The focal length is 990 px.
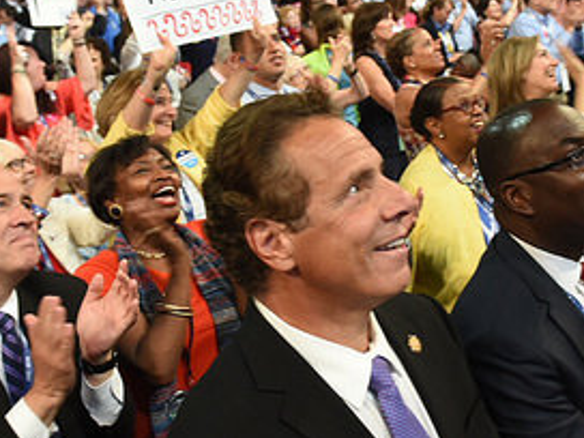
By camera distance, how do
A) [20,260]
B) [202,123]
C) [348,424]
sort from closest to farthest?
[348,424], [20,260], [202,123]

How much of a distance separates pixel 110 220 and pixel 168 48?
161 centimetres

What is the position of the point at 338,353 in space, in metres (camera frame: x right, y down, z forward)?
(0.08, 0.22, 1.64)

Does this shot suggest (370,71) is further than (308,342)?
Yes

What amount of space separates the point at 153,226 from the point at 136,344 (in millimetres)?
341

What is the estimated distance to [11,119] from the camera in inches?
230

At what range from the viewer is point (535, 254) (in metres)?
2.12

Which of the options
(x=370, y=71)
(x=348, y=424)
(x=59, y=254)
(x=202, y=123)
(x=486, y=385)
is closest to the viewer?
(x=348, y=424)

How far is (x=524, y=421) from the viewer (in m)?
1.92

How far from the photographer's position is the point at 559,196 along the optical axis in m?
2.08

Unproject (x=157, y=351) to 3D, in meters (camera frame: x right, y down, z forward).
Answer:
(-0.35, 0.35, 2.63)

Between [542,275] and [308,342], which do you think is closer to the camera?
[308,342]

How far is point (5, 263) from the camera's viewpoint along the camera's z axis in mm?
2461

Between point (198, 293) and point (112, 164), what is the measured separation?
0.43 m

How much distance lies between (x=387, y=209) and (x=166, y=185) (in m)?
1.24

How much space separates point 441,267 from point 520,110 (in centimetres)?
98

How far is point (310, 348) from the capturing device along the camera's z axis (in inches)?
65.1

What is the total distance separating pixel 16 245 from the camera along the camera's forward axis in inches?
97.7

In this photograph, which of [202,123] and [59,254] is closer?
[59,254]

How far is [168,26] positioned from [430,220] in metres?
1.99

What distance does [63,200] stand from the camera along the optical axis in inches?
147

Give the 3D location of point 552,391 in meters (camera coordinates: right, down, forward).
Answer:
(0.52, 0.34, 1.93)

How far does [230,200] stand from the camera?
1.74 meters
